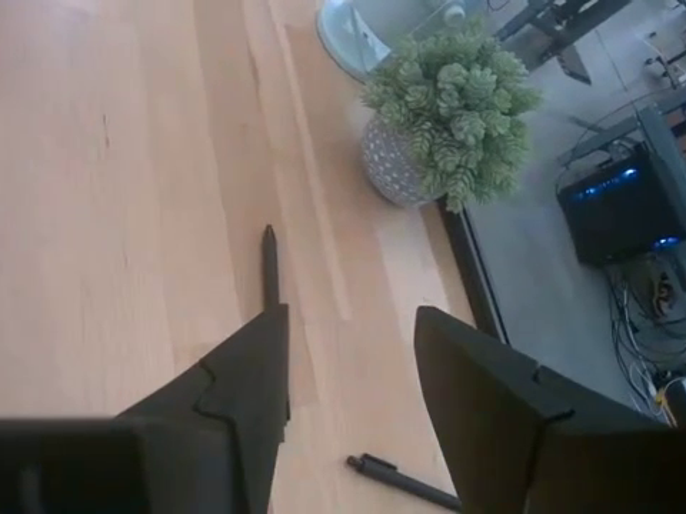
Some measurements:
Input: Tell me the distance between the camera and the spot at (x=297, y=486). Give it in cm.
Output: 27.4 centimeters.
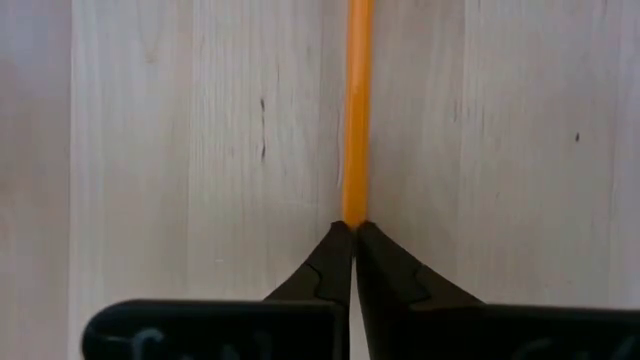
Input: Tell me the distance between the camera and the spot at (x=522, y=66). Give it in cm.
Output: 8.4 centimeters.
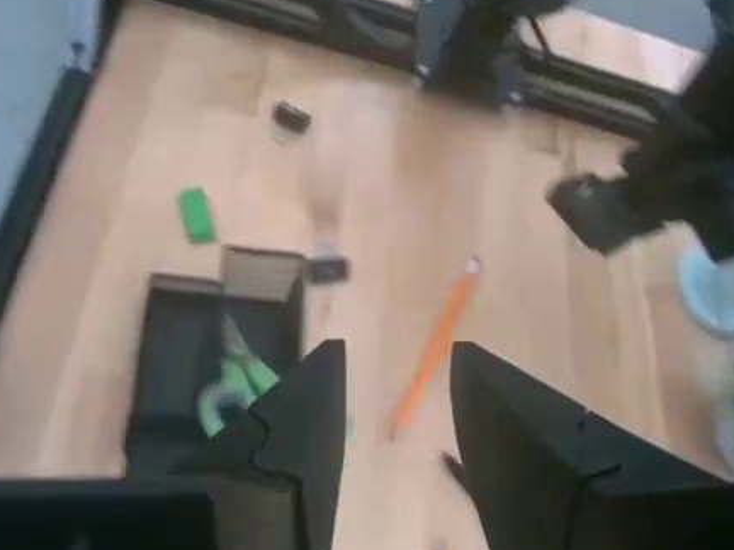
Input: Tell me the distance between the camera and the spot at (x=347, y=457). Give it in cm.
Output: 42.2 centimeters.
